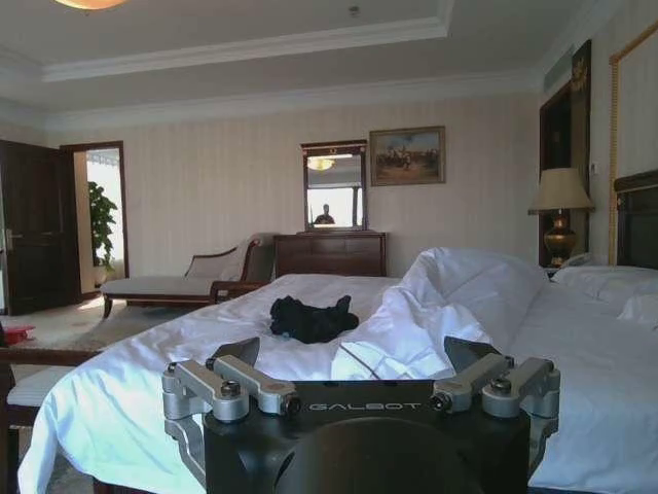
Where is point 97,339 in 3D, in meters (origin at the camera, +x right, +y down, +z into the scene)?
(-2.004, 0.744, 3.464)

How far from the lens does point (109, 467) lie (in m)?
0.925

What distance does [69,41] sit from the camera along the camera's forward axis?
341.7 cm

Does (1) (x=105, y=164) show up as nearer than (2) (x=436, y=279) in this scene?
No

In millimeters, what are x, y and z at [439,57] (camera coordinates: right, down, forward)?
(991, -1772, 3651)

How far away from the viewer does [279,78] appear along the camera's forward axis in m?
4.072

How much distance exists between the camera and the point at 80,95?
14.349 ft

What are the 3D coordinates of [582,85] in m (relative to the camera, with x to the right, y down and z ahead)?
(1.873, -1.237, 2.979)

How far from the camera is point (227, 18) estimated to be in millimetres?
3110

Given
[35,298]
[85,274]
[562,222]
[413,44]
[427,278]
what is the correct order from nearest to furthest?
[427,278] < [562,222] < [413,44] < [35,298] < [85,274]

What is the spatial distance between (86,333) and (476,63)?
440.4 cm

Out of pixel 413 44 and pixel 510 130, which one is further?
pixel 510 130

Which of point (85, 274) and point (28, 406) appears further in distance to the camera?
point (85, 274)

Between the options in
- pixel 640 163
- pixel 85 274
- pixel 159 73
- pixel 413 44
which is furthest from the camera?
pixel 85 274

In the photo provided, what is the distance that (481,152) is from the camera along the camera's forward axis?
13.606 ft

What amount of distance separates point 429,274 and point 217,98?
426.9cm

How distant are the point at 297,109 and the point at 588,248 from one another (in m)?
3.140

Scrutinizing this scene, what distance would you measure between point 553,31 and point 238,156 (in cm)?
326.3

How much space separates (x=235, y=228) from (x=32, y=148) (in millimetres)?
2568

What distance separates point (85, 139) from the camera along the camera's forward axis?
16.401ft

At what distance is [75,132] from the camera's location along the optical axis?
502.0 centimetres

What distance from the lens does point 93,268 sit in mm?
5511

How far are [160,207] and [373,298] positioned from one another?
3919 mm
